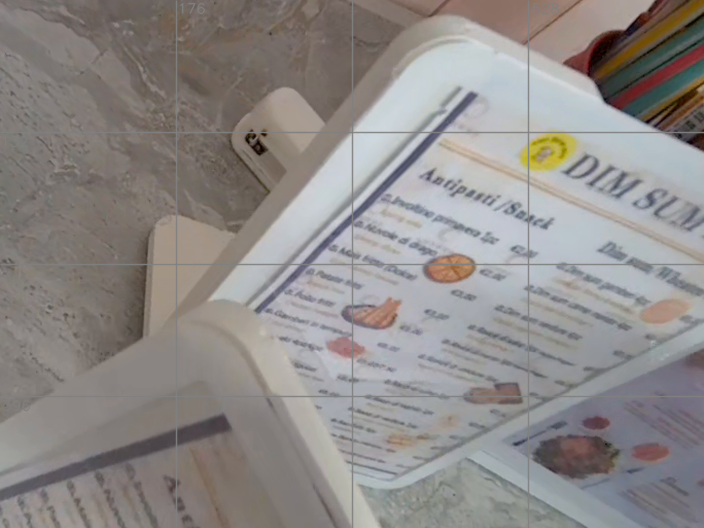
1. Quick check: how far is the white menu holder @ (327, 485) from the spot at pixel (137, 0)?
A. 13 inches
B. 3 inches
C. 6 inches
A
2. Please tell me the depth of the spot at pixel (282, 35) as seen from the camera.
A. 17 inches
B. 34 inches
A
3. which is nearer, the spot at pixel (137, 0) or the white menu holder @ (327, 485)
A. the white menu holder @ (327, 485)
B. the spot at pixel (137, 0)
A
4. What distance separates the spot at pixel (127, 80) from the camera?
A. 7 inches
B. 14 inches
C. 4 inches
B
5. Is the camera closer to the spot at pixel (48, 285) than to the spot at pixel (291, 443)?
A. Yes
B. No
B
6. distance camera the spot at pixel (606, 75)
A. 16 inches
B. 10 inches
A
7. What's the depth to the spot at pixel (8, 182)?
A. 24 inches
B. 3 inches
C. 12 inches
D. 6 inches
C
